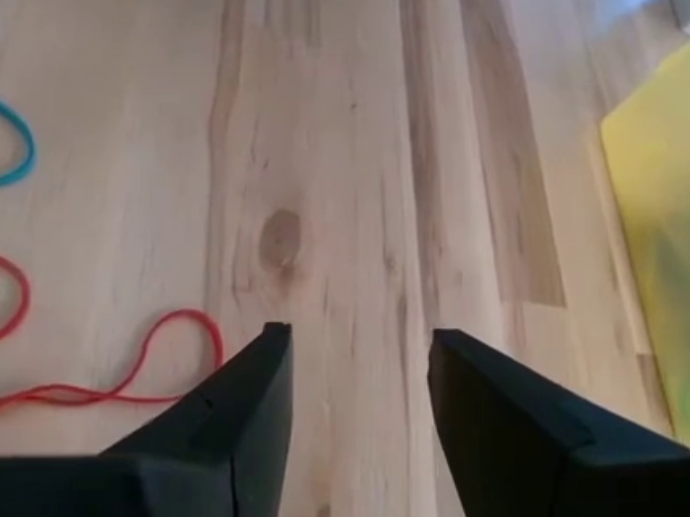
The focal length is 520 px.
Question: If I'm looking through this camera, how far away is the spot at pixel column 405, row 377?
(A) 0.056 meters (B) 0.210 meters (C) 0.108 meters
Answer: (B) 0.210 meters

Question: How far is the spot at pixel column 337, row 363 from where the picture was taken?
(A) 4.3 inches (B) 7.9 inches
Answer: (B) 7.9 inches

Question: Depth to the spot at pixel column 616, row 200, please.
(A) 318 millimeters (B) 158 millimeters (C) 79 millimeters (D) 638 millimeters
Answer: (A) 318 millimeters

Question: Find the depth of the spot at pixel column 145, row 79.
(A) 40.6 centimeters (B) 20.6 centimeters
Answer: (B) 20.6 centimeters

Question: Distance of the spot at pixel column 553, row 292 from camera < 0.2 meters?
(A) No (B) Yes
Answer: (A) No

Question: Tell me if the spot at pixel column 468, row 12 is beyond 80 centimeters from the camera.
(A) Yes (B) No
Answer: (B) No

